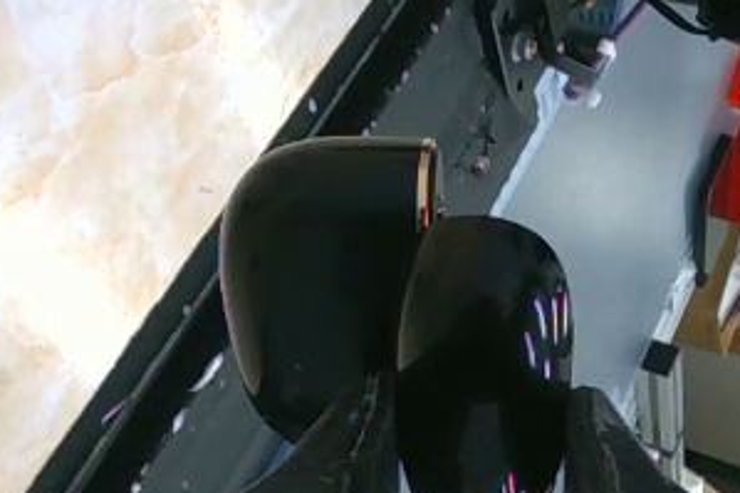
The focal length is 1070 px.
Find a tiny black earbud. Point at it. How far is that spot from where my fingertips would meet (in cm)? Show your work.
Where the fingertips would meet: pixel (475, 412), depth ≈ 14.9 cm
Tiny black earbud: pixel (491, 310), depth ≈ 12.7 cm
Ahead = object depth − fingertip depth = 12.7 − 14.9 = -2.2 cm
Right of the fingertips ≈ 0.2 cm
Down from the fingertips ≈ -1.5 cm
Total distance = √(ahead² + right² + down²) = √((-2.2)² + 0.2² + (-1.5)²) = 2.7 cm
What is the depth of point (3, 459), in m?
0.27
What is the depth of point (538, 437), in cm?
13.4
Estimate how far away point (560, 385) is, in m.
0.14
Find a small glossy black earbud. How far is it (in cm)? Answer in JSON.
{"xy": [337, 199], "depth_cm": 14.1}
